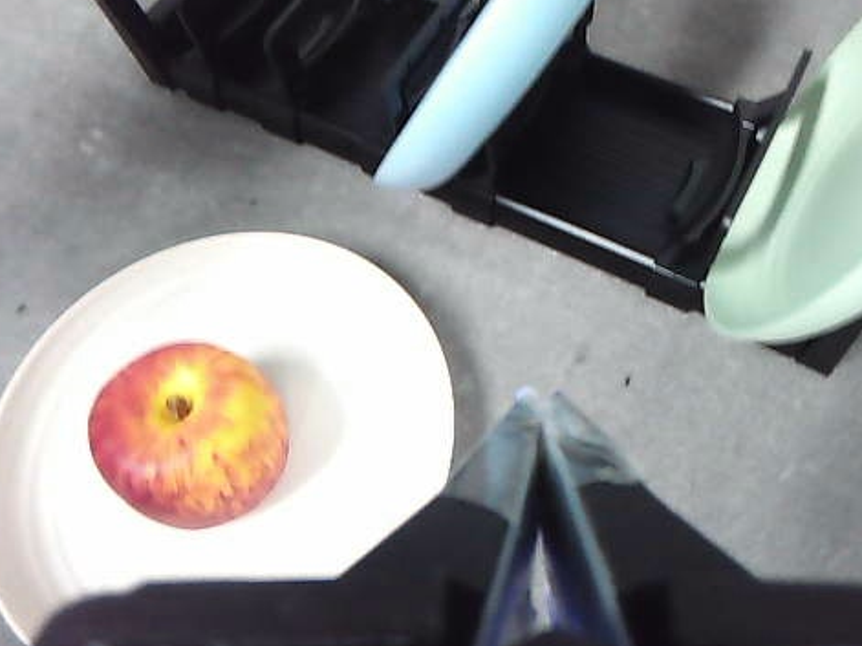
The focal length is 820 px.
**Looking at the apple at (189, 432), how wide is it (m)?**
0.074 metres

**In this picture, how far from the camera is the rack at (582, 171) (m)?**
0.430 metres

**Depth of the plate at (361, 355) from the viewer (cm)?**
38.0 centimetres

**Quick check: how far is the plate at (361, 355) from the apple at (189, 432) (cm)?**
9.0 centimetres

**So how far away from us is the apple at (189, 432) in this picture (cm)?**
30.5 centimetres

